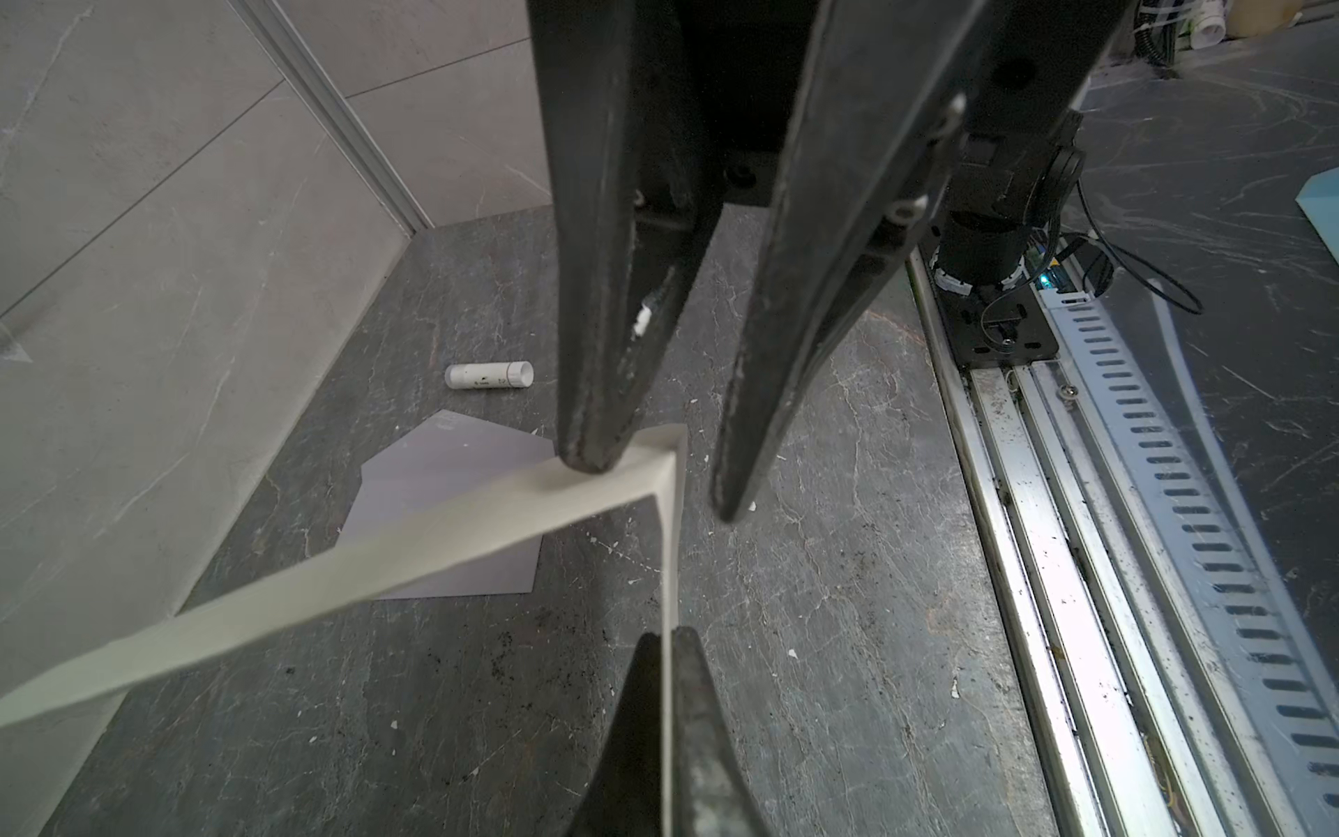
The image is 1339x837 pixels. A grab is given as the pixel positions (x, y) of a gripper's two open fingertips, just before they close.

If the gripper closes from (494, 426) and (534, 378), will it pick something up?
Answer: No

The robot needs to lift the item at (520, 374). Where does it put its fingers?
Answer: [[487, 407], [498, 359]]

